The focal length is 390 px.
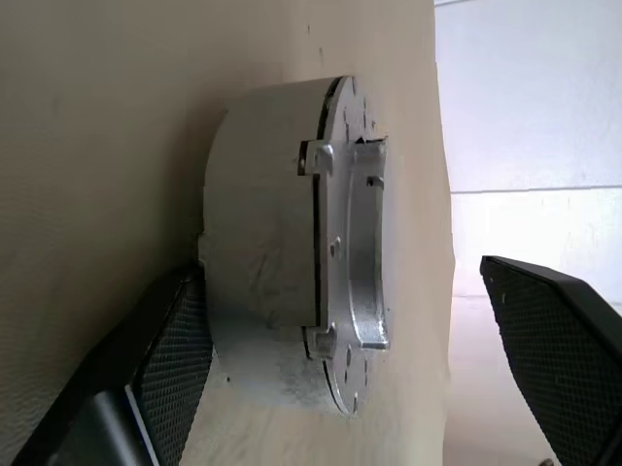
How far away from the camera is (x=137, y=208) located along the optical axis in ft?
0.28

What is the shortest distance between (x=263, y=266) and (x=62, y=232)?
0.04 metres

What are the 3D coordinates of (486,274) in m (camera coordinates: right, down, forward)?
(0.046, 0.010, 0.101)

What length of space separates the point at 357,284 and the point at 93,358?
5.2cm

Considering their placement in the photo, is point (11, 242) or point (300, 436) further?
point (300, 436)

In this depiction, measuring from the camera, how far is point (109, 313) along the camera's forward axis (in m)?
0.07

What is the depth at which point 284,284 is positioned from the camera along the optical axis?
0.246ft

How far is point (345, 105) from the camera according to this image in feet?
0.29

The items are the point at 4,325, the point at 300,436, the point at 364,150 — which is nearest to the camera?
the point at 4,325

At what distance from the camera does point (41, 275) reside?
0.07 m

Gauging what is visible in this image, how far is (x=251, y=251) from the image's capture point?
0.08m

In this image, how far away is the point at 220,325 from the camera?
0.265ft

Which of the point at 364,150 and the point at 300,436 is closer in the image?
the point at 364,150

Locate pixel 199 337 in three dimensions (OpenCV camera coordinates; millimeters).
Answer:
(-23, 21, 80)

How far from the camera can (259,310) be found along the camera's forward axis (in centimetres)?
7.7

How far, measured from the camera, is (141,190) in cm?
8.6

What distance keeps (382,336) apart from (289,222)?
0.132ft

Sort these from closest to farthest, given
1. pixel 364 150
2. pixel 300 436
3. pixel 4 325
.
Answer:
pixel 4 325 → pixel 364 150 → pixel 300 436

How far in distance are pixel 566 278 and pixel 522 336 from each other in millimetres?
16

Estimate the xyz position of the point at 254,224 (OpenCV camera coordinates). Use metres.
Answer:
(-0.011, -0.002, 0.076)

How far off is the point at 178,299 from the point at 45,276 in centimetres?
2.4
